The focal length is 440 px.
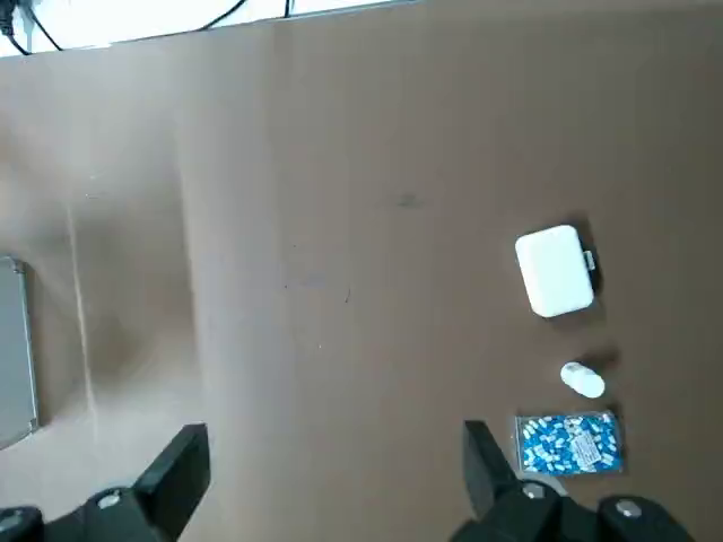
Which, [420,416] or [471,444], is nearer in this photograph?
[471,444]

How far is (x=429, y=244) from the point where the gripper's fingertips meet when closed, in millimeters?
451

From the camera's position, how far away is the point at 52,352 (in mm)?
612

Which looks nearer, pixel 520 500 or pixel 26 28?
pixel 520 500

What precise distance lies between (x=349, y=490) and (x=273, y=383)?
0.18 meters

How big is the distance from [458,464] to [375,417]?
0.13 m

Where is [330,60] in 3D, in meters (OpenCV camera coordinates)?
(-0.044, -0.285, 0.583)

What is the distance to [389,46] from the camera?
57.9 cm

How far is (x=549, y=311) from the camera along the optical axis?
552mm

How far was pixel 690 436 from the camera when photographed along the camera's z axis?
22.83 inches

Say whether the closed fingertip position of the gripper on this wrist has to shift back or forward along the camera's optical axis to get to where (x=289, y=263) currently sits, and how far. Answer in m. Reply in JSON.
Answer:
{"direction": "forward", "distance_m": 0.439}

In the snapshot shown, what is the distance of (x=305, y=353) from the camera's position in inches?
23.51

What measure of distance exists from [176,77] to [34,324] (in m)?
0.40

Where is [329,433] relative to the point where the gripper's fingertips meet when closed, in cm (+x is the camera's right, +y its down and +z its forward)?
(-3.8, 16.5, 44.3)

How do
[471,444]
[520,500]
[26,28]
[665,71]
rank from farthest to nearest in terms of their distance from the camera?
[26,28] → [665,71] → [471,444] → [520,500]

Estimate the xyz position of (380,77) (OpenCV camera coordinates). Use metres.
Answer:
(0.023, -0.261, 0.581)

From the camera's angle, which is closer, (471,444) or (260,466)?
(471,444)

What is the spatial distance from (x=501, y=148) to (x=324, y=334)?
343 millimetres

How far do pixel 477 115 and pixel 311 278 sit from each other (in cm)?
31.0

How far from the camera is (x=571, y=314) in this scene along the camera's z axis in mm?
582

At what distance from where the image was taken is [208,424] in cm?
60.6

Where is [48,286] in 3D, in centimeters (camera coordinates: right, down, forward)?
(-44.3, 1.9, 60.9)

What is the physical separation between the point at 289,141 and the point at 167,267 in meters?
0.24

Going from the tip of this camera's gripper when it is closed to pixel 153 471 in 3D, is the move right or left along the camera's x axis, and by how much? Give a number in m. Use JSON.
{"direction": "left", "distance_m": 0.045}

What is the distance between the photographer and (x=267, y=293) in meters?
0.60

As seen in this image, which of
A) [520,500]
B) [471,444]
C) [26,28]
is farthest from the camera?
[26,28]

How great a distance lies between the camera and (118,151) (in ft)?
1.96
